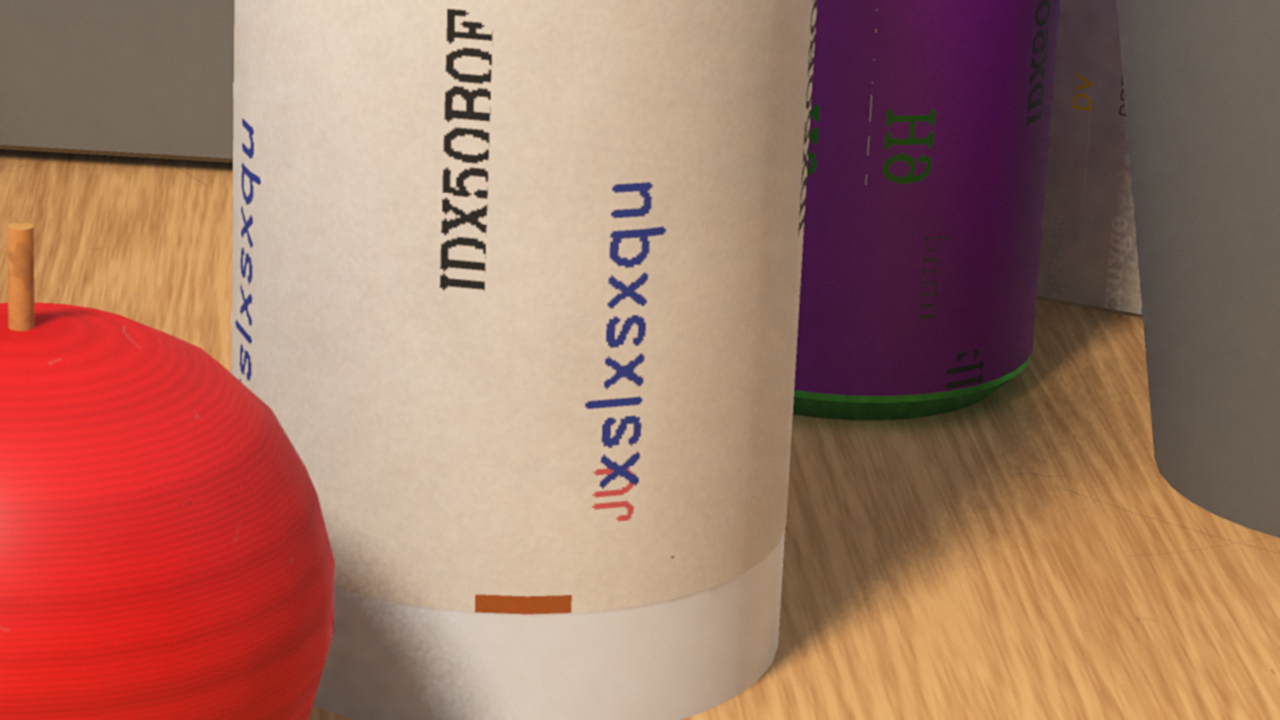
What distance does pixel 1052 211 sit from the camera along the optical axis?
1.871ft

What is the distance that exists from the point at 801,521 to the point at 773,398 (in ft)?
0.20

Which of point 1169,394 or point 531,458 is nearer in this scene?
point 531,458

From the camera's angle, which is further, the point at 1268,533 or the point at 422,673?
the point at 1268,533

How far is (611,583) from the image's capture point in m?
0.42

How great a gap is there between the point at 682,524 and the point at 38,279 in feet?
0.58

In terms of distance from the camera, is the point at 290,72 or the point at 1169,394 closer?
the point at 290,72

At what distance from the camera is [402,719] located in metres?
0.42

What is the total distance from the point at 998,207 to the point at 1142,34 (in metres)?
0.04

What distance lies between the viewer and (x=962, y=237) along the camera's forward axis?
1.684 ft

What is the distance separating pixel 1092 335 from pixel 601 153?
0.18 metres

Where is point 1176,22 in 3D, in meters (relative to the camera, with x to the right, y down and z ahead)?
(0.066, -0.041, 0.471)

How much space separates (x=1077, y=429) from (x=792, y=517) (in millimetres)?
55

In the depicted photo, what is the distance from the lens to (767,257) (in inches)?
16.46

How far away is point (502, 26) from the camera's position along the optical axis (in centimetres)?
39.4

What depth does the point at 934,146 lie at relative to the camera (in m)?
0.51

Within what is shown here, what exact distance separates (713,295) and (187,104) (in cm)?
22.2

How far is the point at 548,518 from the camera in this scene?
0.41 meters

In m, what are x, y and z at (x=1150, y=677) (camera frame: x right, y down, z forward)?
(0.059, 0.037, 0.444)

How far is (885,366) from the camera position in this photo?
516 mm

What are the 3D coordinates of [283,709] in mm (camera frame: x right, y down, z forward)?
(-34, 34, 369)
